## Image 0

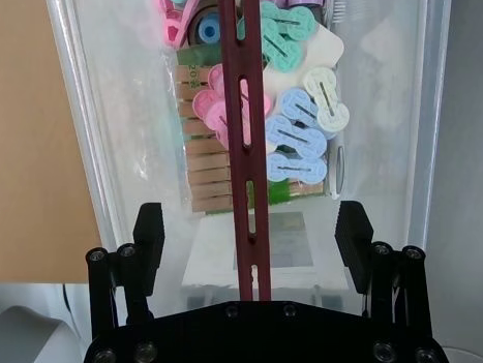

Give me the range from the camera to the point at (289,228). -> 363 millimetres
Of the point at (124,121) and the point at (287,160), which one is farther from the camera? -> the point at (124,121)
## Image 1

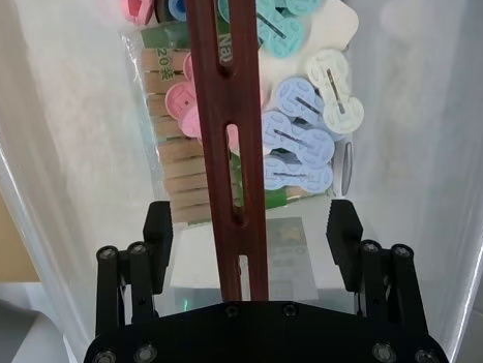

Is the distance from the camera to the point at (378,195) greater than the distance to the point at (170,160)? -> yes
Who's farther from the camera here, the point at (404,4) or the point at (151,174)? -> the point at (151,174)
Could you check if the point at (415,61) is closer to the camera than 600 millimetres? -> yes
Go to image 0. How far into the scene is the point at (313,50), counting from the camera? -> 337 millimetres
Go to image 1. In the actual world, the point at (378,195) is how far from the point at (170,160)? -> 181 millimetres
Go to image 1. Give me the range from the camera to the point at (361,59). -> 292 millimetres
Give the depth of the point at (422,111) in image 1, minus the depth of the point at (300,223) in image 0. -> -59 millimetres
